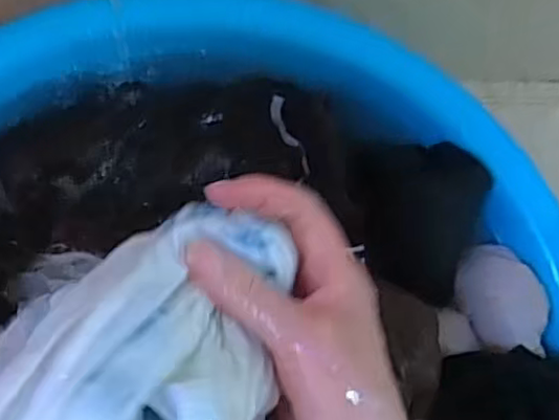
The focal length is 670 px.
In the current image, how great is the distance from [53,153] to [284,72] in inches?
6.26

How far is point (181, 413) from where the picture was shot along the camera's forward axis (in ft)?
0.72

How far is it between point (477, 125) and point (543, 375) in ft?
0.51

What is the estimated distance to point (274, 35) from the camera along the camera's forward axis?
45.0 centimetres

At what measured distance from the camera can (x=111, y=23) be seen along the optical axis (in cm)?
42.3

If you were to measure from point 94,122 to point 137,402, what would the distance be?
247mm

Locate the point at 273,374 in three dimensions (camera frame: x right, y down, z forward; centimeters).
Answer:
(-0.2, 6.9, 27.7)

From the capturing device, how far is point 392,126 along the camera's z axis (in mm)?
459

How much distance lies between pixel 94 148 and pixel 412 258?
211mm

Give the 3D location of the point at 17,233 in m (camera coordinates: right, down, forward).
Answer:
(-0.162, 0.013, 0.396)

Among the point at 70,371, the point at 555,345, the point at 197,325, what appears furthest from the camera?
the point at 555,345

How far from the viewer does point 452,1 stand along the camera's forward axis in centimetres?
49.2

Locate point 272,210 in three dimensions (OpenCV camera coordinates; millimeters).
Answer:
(-4, 1, 307)

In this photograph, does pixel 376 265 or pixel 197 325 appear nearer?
pixel 197 325

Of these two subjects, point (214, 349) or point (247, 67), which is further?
point (247, 67)

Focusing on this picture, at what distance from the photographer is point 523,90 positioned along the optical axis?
0.65 m

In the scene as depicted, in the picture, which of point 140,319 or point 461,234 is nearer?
point 140,319

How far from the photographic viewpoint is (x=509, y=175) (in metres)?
0.44

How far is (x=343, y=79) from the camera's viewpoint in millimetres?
458

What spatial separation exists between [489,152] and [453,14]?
0.12 metres

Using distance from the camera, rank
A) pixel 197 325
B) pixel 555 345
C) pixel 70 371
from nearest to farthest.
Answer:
pixel 70 371, pixel 197 325, pixel 555 345

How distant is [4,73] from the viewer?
0.41 m

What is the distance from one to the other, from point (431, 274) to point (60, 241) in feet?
0.76
